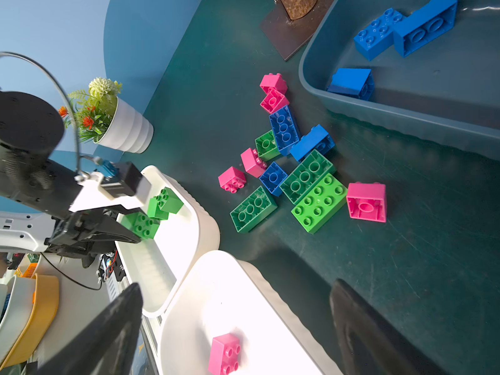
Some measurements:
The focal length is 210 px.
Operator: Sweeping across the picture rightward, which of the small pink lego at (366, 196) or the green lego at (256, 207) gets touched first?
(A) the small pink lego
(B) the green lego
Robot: B
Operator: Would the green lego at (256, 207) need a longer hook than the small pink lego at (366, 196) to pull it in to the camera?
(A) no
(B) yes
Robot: B
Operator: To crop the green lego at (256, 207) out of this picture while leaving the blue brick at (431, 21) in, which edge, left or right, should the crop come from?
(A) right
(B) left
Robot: B
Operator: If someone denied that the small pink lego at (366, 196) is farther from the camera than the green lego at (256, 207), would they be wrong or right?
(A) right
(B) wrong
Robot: A
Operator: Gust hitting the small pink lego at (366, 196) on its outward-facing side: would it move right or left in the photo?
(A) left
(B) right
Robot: A
